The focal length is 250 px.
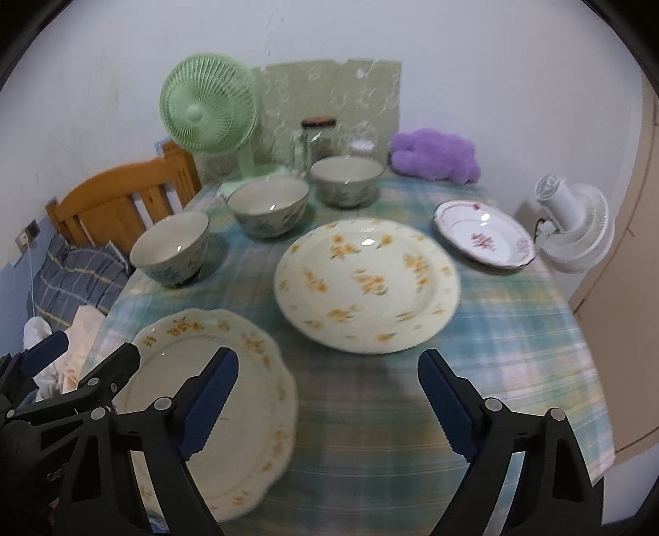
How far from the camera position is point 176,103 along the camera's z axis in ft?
1.00

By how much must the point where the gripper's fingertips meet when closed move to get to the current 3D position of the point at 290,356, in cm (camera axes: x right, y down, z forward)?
(-3.8, 3.7, 11.2)

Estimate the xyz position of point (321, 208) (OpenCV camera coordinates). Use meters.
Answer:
(-0.010, -0.131, 0.436)

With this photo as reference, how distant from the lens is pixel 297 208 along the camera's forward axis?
1.080 ft

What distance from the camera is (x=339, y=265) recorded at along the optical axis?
31.7 centimetres

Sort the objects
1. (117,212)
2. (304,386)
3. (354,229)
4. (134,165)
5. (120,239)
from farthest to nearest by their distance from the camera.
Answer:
(120,239)
(117,212)
(134,165)
(354,229)
(304,386)

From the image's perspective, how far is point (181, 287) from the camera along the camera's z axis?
1.040 feet

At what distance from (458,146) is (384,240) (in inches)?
14.46

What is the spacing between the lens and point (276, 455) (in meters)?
0.15

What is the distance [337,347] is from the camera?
21.2 centimetres

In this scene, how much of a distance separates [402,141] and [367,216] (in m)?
0.26

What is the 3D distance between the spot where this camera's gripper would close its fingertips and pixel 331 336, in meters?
0.09

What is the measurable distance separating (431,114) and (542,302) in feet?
1.61

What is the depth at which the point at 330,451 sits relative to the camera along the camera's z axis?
0.17 meters

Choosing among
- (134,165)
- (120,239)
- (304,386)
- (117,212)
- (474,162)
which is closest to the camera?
(304,386)

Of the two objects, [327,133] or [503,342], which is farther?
[327,133]

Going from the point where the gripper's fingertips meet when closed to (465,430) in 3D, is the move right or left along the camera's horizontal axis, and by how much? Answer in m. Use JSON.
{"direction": "right", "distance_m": 0.044}

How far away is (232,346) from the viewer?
0.23 meters

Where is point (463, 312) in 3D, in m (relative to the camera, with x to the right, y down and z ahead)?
(0.159, 0.035, 0.265)

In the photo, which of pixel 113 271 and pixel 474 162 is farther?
pixel 113 271

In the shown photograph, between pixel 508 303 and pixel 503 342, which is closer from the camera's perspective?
pixel 503 342

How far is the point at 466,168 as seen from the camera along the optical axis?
1.575ft

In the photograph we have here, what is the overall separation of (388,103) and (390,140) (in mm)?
98

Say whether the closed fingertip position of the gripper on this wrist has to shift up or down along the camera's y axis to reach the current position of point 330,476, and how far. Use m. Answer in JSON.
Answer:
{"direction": "down", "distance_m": 0.118}

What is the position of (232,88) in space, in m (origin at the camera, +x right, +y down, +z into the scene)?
(-0.150, -0.308, 0.295)

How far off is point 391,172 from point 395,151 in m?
0.05

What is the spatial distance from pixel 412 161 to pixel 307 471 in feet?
1.89
